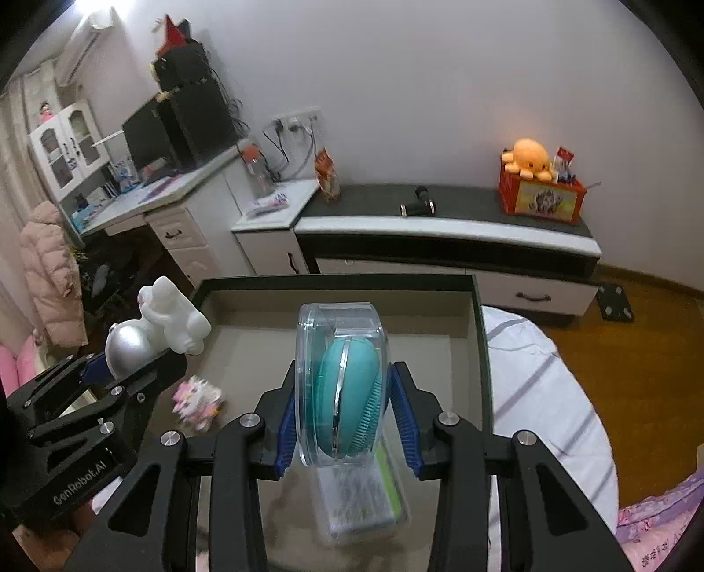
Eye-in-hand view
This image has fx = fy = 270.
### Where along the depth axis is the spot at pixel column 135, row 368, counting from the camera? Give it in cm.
10.6 cm.

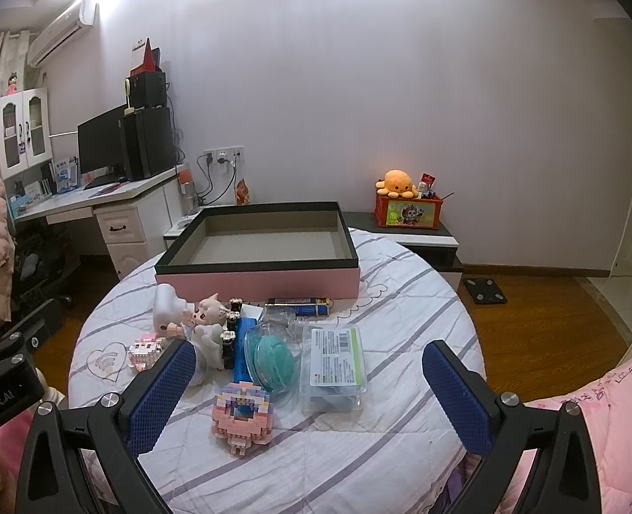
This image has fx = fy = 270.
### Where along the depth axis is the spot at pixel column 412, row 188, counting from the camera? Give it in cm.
129.9 cm.

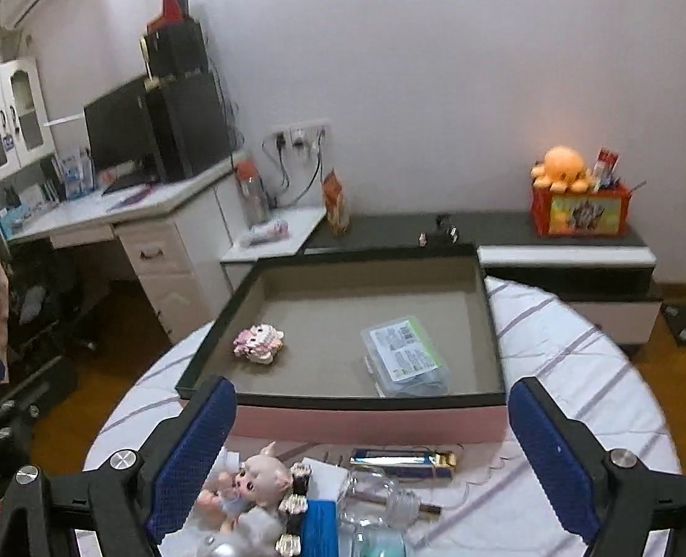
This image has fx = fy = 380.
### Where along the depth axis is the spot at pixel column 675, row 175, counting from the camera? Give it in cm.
102.3 cm.

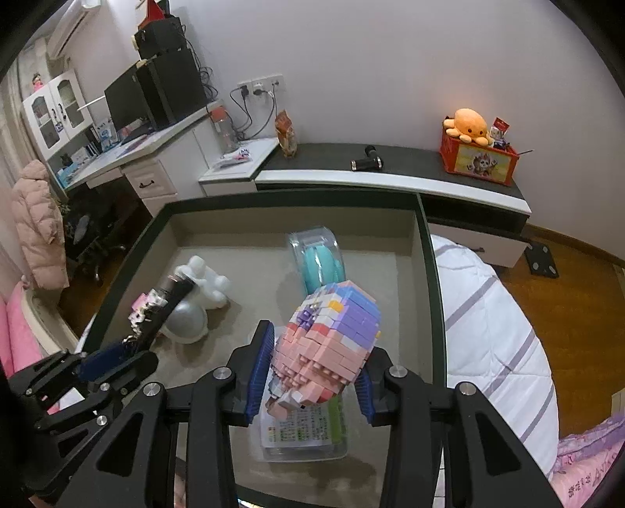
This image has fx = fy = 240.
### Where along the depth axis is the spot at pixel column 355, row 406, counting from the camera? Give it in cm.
14.5 cm.

